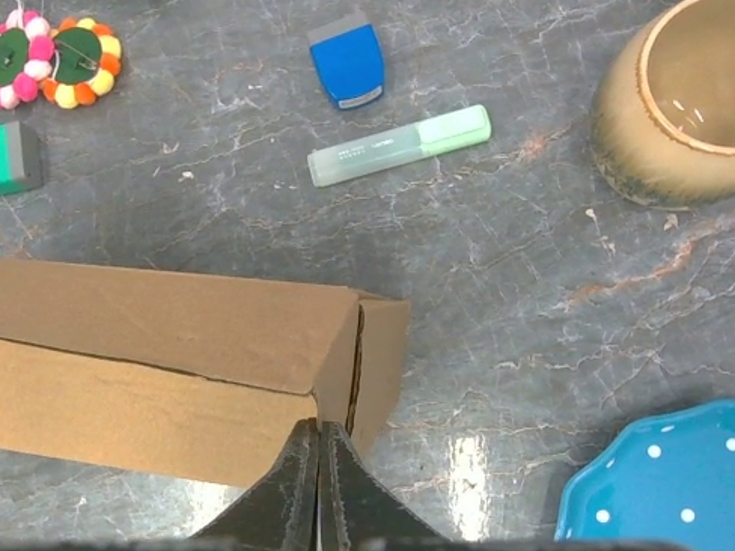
Input: Depth of the paper box @ (181, 374) from the viewer? (Unit: m)
Output: 0.172
Input: Depth of the teal block @ (0, 163) from the viewer? (Unit: m)
Output: 0.403
Input: Depth of the tan cup @ (702, 103) from the viewer? (Unit: m)
Output: 0.346
Input: Depth of the blue eraser @ (345, 48) from the viewer? (Unit: m)
Output: 0.376
Input: Depth of the highlighter @ (461, 128) from the viewer? (Unit: m)
Output: 0.367
Input: what's the side-to-side gap from the fingers to the highlighter @ (461, 128)
(Unit: m) Positive means right.
Output: +0.088
Input: Which way should I jog the tool to line it up with the tan cup @ (702, 103), left or right?
Output: right
